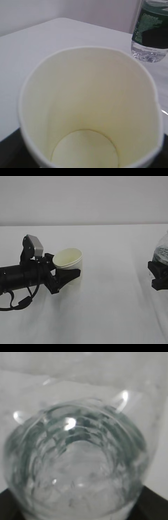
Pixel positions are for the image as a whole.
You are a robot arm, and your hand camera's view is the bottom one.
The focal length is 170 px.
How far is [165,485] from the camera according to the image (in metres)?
0.228

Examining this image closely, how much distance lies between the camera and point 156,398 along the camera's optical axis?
0.391m

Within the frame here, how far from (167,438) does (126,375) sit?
0.180m

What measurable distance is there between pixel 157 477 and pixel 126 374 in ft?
0.838

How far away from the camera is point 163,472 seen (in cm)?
24.3

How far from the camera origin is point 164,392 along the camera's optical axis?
40.9 cm

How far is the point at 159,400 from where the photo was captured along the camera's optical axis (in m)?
0.388

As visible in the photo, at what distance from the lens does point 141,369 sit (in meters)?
0.392

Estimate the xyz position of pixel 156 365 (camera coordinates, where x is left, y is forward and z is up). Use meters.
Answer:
(-0.161, 0.386, 0.157)

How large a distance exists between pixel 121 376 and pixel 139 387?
0.048 meters

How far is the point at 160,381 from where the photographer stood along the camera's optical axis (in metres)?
0.400

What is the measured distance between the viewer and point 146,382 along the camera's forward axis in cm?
39.9

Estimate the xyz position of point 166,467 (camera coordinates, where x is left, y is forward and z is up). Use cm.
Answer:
(-11.6, 25.0, -4.4)
